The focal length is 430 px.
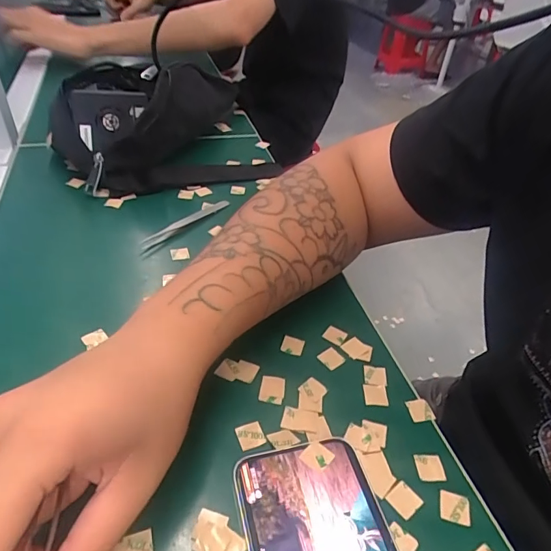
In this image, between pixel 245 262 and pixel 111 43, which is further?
pixel 111 43

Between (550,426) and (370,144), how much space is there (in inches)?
9.36

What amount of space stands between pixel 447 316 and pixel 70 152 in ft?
4.131

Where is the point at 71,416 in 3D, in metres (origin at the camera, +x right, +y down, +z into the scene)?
(-0.078, 0.054, 0.166)

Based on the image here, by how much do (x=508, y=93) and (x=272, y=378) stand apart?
22.8 cm

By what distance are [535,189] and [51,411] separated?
0.903ft

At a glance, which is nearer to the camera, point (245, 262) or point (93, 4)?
point (245, 262)

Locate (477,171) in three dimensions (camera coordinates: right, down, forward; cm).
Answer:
(13.3, -6.8, 28.5)

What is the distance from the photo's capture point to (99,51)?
86.6 cm

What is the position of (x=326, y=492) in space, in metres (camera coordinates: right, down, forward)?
(0.027, 0.115, 0.229)

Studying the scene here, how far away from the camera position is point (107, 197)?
45.3 centimetres

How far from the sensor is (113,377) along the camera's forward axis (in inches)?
7.61

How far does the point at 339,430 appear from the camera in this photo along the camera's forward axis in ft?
0.878

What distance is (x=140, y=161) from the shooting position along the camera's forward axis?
474 millimetres

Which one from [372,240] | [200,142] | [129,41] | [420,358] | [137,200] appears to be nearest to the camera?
[372,240]

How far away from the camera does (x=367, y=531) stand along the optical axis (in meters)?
0.216

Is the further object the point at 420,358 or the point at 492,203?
the point at 420,358

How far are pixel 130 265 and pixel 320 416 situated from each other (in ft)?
0.724

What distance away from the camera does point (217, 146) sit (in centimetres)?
59.4

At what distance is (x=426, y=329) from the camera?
4.535 ft

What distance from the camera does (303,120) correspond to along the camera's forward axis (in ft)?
3.960

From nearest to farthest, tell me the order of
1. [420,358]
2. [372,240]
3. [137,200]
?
1. [372,240]
2. [137,200]
3. [420,358]

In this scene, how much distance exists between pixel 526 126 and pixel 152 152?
0.371 m
